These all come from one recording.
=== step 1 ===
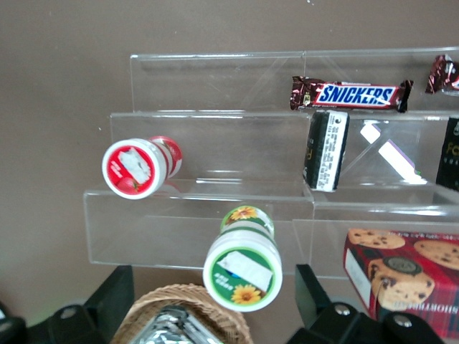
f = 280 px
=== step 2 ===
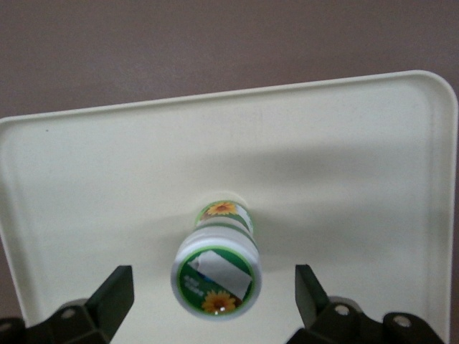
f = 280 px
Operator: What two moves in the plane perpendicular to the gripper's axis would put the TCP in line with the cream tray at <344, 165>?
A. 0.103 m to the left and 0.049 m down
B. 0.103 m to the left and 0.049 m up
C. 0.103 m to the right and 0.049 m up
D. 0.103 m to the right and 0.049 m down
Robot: C.
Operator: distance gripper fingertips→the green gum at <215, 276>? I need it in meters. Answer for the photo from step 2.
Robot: 0.005 m
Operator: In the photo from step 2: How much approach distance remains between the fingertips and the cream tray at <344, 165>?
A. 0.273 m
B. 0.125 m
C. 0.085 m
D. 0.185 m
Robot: C.
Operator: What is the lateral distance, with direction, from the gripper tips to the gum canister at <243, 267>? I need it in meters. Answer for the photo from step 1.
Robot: 0.016 m to the right
